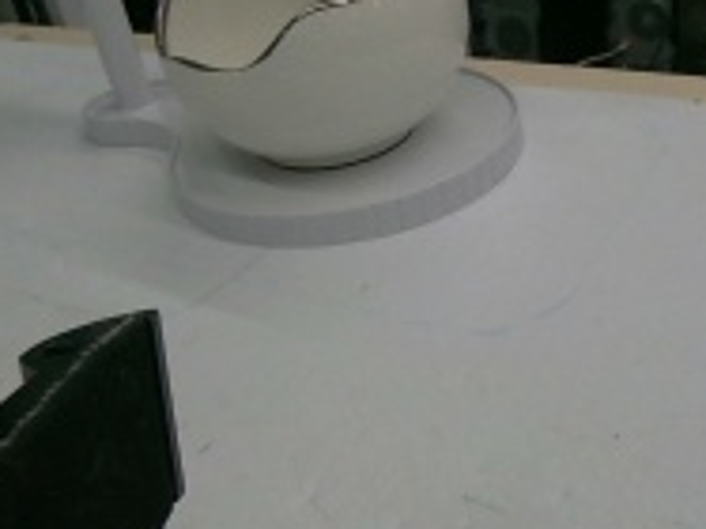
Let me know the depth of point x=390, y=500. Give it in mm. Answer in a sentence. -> The z-distance from the camera to point x=390, y=500 is 222 mm.
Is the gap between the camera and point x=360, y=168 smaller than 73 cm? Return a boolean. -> true
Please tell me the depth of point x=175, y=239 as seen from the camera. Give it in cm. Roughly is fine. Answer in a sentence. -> Measured from the camera, point x=175, y=239 is 37 cm away.
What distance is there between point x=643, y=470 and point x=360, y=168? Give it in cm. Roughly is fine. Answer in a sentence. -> From point x=643, y=470 to point x=360, y=168 it is 19 cm.
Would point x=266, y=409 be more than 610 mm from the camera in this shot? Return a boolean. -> false
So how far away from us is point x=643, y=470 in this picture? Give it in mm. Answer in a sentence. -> The z-distance from the camera to point x=643, y=470 is 211 mm.
